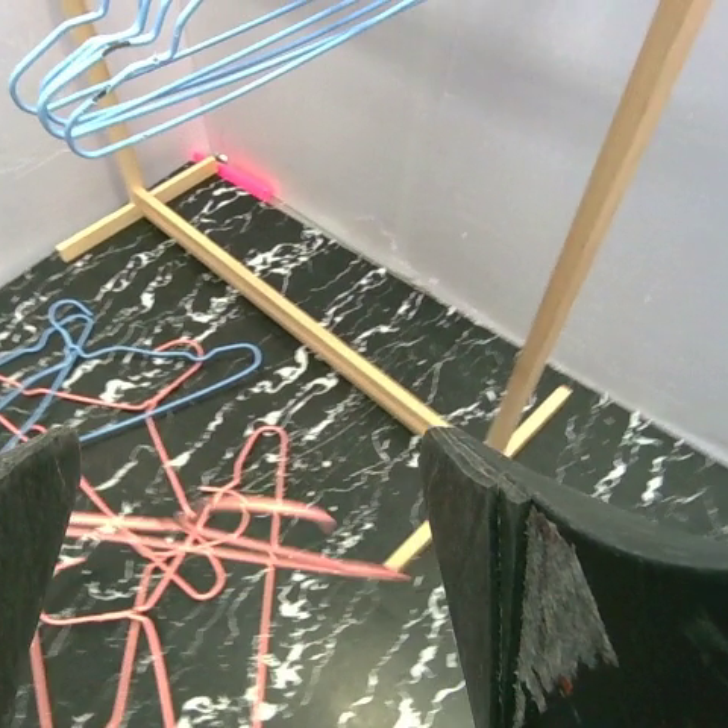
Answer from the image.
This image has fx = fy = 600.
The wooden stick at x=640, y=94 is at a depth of 253 mm.
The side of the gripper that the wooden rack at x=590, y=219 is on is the right.
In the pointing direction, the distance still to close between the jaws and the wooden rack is 170 mm.
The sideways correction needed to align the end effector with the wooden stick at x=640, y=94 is 165 mm right.
